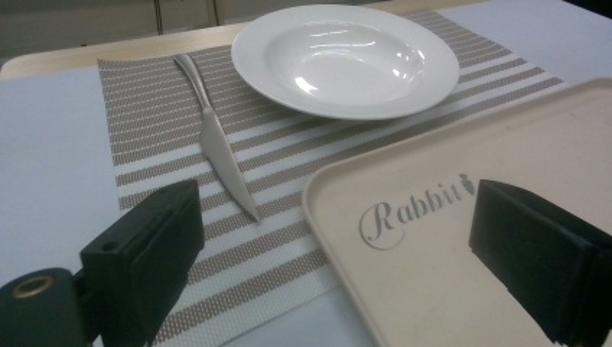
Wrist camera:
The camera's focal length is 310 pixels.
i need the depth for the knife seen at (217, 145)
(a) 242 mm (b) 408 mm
a

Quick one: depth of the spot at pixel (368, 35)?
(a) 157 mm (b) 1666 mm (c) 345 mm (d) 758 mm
c

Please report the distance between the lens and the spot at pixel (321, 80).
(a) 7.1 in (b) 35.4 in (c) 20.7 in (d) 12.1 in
d

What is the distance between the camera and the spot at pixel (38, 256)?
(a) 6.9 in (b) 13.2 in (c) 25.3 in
a

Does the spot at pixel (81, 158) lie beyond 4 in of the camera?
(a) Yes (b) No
a

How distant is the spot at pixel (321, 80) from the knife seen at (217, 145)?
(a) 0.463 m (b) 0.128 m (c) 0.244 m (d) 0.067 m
b

